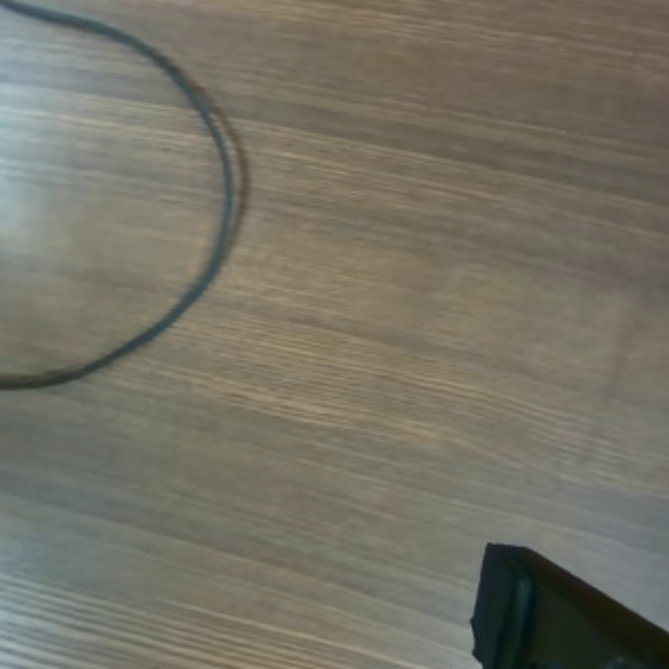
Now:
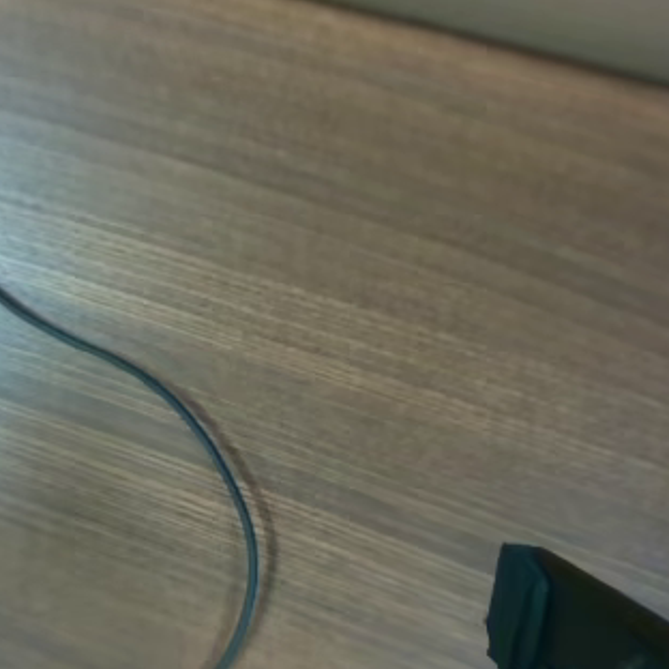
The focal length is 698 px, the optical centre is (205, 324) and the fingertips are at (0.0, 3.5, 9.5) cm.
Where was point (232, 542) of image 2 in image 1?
[210, 165]
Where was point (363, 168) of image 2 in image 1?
out of view
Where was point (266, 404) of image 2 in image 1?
[223, 46]
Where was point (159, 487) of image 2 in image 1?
[145, 131]
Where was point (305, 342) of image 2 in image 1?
out of view
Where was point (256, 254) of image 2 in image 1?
out of view
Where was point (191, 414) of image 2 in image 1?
[162, 66]
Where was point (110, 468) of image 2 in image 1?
[103, 123]
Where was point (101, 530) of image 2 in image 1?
[104, 175]
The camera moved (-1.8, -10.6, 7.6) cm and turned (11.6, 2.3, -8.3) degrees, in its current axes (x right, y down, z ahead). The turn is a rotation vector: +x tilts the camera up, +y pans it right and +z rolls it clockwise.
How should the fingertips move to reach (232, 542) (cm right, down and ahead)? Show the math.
Same point in image 1: (210, 165)
Lens distortion: small
Without the rotation = (210, 165) rotated by (-11.6, -2.3, 8.3) degrees = (194, 309)
Shift in y = 309 - 542 = -233 px
Pixels from centre = 309 - 324 = -15 px
Depth = (focal length * move down - pixels from centre * move ahead) / shift = (698 * (-10.6) - (-15) * 7.6) / (-233) = (-7398.8 - (-114)) / (-233) = -7284.8 / (-233) = 31.3 cm
Right of the camera = (x - centre x) * depth / focal length = (232 - 205) * 31.3 / 698 = 1.2 cm
Down from the camera = (y - centre y) * depth / focal length = (542 - 324) * 31.3 / 698 = 9.8 cm
Offset = (right, down, depth) - fingertips = (1.2, 9.8, 31.3) - (0.0, 3.5, 9.5) = (1.2, 6.3, 21.8) cm
Between the fingers? no
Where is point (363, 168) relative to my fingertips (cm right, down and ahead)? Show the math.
Same point in image 1: out of view, so can't triangulate
Depth ≈ 32.9 cm
Right of the camera = (x - centre x) * depth / focal length = (363 - 205) * 32.9 / 698 = 7.4 cm
Down from the camera = (y - centre y) * depth / focal length = (168 - 324) * 32.9 / 698 = -7.4 cm
Offset = (right, down, depth) - fingertips = (7.4, -7.4, 32.9) - (0.0, 3.5, 9.5) = (7.4, -10.9, 23.4) cm
Between the fingers? no
